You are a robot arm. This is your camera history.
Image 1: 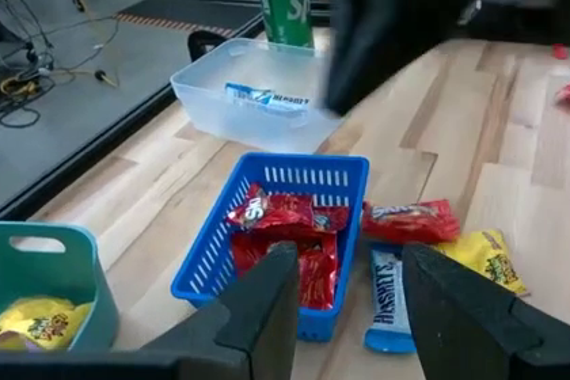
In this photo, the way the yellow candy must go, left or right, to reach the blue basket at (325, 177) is left.
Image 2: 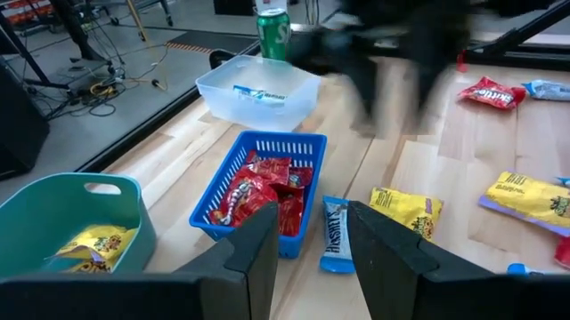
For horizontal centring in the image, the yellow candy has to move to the left.
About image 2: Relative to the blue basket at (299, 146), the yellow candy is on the right in the image.
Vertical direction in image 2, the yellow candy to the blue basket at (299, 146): up.
